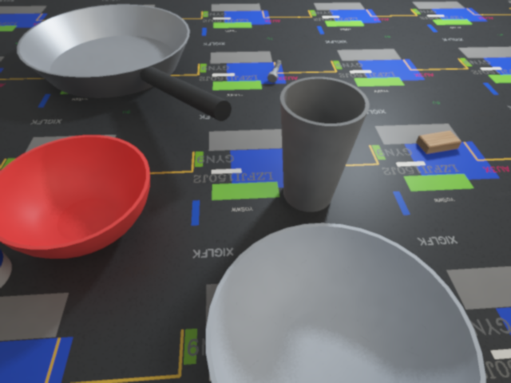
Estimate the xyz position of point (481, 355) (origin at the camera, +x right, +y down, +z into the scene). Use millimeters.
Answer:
(139, 101, 224)

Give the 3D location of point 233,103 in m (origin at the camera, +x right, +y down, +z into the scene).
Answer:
(-0.030, -0.121, 0.497)

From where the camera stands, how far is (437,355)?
25.0 cm

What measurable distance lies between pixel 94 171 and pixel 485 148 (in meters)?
0.45

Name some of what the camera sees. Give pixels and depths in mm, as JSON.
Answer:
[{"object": "pan", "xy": [115, 52], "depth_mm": 584}, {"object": "cup", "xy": [318, 143], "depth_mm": 291}]

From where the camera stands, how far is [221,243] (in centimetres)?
33.8

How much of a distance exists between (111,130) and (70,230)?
15.9 cm

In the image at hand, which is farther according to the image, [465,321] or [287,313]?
[287,313]

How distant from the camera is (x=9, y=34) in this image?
630 millimetres

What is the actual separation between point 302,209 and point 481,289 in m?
0.17

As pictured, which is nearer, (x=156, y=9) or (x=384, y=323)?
(x=384, y=323)

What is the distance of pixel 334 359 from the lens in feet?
0.87

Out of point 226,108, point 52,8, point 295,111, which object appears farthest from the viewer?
point 52,8

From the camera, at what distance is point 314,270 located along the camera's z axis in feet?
0.99

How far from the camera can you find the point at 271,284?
29.2 centimetres

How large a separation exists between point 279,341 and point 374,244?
105 mm

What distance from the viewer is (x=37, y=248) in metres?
0.27

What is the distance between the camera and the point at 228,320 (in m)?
0.26
